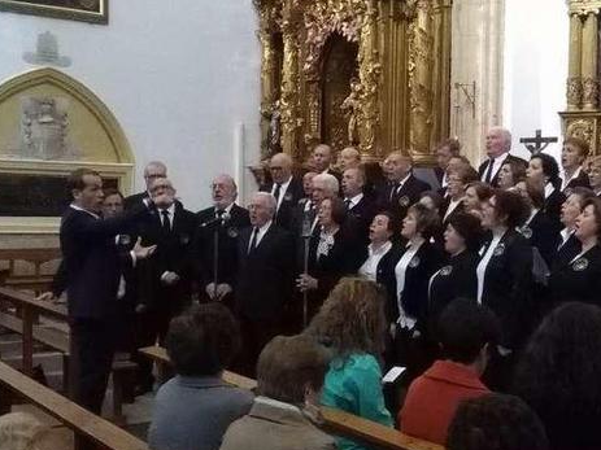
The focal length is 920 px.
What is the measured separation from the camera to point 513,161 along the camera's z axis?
6312 millimetres

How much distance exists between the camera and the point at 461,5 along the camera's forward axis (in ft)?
35.3

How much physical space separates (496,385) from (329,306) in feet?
5.11

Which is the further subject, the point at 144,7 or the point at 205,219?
the point at 144,7

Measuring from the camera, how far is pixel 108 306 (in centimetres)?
576

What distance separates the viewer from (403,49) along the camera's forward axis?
37.9 feet

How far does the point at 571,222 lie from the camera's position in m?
4.75

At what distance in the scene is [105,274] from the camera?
5.75 meters

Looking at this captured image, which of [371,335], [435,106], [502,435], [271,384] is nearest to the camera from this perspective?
[502,435]

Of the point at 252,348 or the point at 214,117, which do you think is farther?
the point at 214,117

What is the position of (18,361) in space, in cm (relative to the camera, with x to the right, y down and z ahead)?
(-234, 114, 780)

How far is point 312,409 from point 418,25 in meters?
8.74

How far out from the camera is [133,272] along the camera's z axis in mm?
6845

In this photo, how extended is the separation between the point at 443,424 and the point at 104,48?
36.4 feet

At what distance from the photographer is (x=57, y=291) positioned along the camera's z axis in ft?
23.4

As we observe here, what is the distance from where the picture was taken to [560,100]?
10.5 meters

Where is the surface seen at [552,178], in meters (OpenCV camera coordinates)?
(1.76, -0.33, 6.31)

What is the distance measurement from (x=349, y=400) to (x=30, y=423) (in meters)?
1.94

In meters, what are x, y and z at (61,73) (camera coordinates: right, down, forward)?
(-3.27, -2.09, 12.83)

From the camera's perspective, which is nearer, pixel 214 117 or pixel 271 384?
pixel 271 384

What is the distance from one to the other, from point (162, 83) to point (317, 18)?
8.09ft

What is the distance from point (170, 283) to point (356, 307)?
3.61 meters

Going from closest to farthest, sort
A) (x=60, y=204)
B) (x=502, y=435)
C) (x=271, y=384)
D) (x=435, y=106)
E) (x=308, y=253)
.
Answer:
1. (x=502, y=435)
2. (x=271, y=384)
3. (x=308, y=253)
4. (x=435, y=106)
5. (x=60, y=204)
